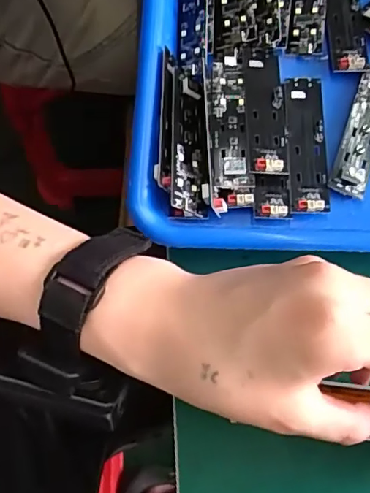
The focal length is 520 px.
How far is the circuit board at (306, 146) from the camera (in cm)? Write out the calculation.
Edge pixels: (301, 78), (311, 212)
Actual size ≈ 8.2 cm
Size in pixels = √((311 − 301)² + (212 − 78)²) = 134 px
Depth = focal length × actual size / size in pixels = 520 × 8.2 / 134 = 31.8 cm
